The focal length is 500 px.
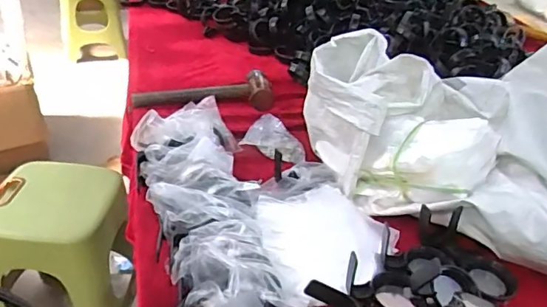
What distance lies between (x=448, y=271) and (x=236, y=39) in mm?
932

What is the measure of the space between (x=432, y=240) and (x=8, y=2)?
210.4cm

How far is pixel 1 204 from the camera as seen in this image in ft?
3.810

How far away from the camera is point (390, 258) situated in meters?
0.675

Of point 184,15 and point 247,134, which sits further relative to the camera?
point 184,15

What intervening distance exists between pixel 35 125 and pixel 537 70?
1.618m

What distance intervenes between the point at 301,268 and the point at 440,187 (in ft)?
0.759

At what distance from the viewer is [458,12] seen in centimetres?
124.1

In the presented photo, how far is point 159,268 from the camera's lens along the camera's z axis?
0.665 m

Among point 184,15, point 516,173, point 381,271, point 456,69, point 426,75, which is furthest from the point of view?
point 184,15

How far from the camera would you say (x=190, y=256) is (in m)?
0.592

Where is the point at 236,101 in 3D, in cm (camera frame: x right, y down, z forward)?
(-8.0, -11.1, 106.1)

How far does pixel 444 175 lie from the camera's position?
0.713 meters

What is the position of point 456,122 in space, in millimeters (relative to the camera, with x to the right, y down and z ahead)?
(302, -51, 820)

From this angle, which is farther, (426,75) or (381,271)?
(426,75)

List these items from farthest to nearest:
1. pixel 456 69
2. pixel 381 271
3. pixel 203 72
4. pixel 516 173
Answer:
pixel 203 72 → pixel 456 69 → pixel 516 173 → pixel 381 271

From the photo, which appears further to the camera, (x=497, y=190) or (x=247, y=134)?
(x=247, y=134)

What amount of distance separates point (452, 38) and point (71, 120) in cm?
171.5

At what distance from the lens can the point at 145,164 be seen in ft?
2.494

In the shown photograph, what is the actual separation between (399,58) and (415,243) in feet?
1.178

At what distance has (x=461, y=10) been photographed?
4.073 feet

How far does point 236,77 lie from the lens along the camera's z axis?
4.042 feet

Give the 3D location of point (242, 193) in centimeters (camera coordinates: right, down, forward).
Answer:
(-4.5, 5.7, 70.6)
